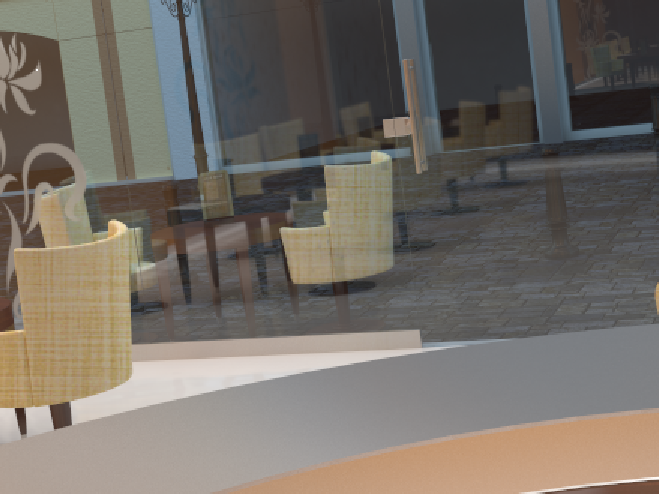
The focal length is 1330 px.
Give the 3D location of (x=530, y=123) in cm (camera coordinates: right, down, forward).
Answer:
(103, -63, 680)

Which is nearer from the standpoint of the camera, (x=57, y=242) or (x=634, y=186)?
(x=634, y=186)

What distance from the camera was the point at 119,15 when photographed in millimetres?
7475

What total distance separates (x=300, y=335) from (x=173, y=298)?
0.80 metres

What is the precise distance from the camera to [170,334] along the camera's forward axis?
25.4 ft

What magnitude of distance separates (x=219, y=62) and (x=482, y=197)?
5.38 ft

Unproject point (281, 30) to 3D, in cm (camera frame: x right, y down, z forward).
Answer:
(-26, -117, 716)

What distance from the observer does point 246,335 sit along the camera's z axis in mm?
7563

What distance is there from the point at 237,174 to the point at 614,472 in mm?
5680

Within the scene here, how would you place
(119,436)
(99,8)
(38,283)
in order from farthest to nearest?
(99,8), (38,283), (119,436)

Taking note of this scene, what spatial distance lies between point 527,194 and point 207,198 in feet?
5.97

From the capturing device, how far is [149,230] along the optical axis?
25.1ft

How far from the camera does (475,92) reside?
686 centimetres

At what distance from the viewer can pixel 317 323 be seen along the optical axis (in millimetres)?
7402

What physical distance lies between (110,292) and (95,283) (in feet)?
0.33

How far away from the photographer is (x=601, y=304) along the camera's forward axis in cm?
684

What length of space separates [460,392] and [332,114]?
520cm

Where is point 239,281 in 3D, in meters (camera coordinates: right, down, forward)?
(-0.51, 0.19, 7.52)

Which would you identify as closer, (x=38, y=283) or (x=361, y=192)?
(x=38, y=283)

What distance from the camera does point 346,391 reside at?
2.14 m

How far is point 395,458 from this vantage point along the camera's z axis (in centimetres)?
181

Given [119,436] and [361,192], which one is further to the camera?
[361,192]

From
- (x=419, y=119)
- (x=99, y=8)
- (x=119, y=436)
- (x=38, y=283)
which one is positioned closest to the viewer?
(x=119, y=436)
